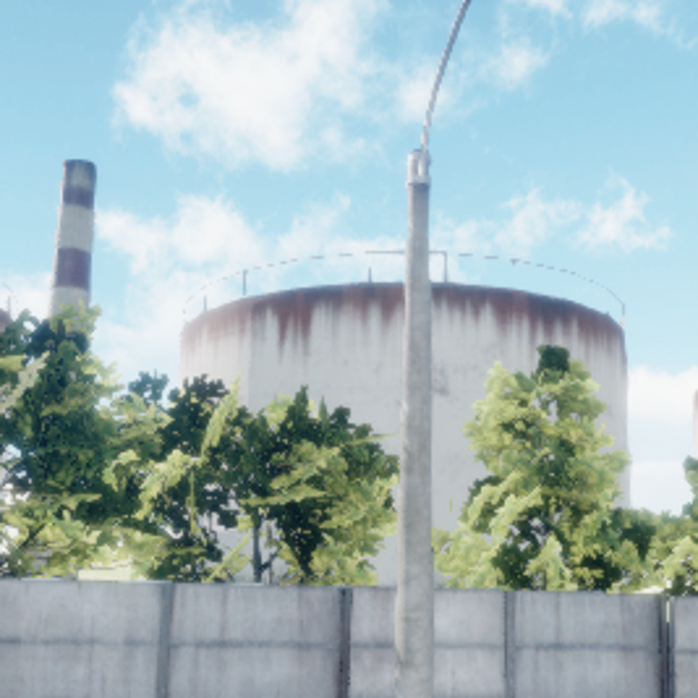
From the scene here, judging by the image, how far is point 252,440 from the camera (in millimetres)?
16022

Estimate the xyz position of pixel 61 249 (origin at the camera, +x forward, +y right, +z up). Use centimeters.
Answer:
(7357, -2560, 835)

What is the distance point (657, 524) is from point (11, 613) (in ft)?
43.1

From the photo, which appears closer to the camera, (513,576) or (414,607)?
(414,607)

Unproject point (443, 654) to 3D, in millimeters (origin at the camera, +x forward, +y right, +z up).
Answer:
(13706, 1550, -5194)

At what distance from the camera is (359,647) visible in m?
13.4

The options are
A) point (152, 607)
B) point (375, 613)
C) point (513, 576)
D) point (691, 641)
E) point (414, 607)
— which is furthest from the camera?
point (513, 576)

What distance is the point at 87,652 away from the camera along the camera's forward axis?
12239 mm

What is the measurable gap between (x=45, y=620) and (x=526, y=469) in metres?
10.1

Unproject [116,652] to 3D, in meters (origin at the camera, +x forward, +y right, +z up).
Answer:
(12.34, -3.62, -4.75)

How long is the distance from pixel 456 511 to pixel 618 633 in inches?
2562

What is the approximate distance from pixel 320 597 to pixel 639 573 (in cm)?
828

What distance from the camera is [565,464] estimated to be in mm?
17455

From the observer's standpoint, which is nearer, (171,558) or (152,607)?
(152,607)

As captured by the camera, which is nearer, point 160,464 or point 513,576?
point 160,464

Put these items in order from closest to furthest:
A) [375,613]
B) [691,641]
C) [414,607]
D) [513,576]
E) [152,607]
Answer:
[414,607], [152,607], [375,613], [691,641], [513,576]

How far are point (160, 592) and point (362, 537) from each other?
5828 mm

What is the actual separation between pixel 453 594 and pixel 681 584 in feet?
27.0

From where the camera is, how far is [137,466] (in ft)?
48.5

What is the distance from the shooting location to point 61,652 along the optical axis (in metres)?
12.2

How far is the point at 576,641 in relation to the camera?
14.3m

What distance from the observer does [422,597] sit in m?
8.81

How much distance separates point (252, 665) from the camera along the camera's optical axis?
12.8 metres
